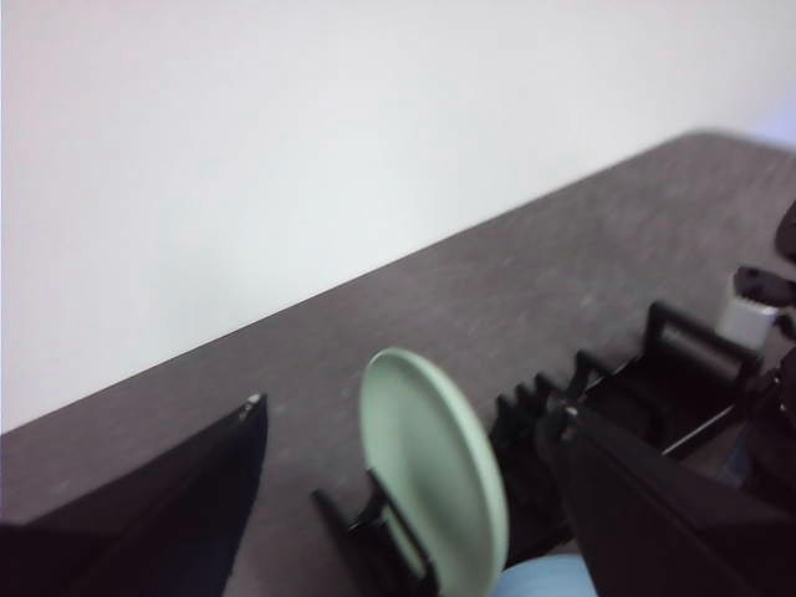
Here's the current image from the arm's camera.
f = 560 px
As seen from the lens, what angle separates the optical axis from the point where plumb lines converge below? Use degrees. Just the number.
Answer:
55
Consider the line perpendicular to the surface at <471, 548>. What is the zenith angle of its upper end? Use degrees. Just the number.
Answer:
66
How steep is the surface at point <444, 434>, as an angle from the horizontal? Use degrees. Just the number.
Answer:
80
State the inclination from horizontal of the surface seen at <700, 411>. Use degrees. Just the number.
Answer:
8
